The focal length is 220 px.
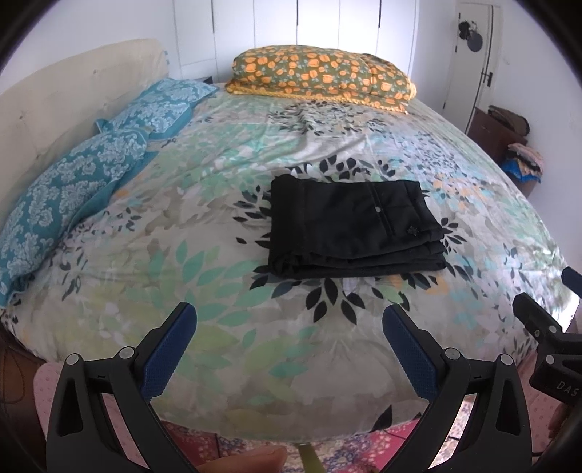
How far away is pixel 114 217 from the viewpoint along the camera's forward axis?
1.470 ft

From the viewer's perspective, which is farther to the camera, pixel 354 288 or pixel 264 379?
pixel 354 288

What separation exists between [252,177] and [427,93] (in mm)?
3134

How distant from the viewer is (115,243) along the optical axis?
392mm

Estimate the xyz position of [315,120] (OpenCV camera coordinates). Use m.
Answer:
(0.107, -0.473, 0.787)

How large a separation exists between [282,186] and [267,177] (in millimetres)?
115

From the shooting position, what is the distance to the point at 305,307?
309 millimetres

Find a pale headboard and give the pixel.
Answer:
[72,87]

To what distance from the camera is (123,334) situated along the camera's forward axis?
26.4cm

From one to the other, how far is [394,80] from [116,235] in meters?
1.271

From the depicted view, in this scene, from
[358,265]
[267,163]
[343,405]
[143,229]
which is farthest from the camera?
[267,163]

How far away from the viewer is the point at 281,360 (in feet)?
0.843

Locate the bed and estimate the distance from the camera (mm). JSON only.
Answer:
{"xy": [204, 298], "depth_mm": 318}

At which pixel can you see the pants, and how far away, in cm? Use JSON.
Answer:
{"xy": [351, 226], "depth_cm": 35.6}

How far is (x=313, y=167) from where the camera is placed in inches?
22.15

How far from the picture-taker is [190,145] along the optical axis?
665 mm

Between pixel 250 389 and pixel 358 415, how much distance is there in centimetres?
13.9

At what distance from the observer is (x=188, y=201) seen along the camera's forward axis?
0.483 m

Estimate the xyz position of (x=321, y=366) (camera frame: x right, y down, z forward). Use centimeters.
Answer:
(4.1, 15.8, 25.0)
